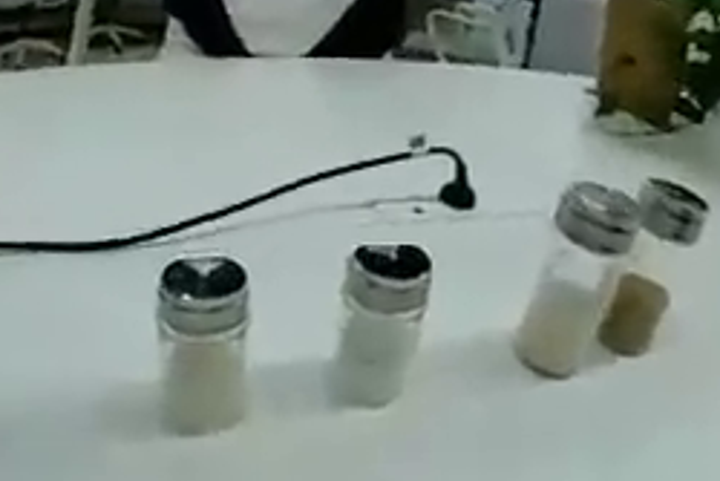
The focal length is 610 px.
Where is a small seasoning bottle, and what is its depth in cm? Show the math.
Position in the image: (203, 306)
Opposite edges: (162, 345), (243, 345)
Span in pixels = 243 - 162 = 81 px
True span ≈ 4.0 cm
Distance from the camera = focal length · true span / span in pixels = 610 · 4.0 / 81 = 30.1 cm
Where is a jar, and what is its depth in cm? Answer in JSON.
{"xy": [597, 217], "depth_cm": 31.8}
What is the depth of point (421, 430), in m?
0.333
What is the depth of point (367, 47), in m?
1.114
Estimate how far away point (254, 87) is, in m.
0.875
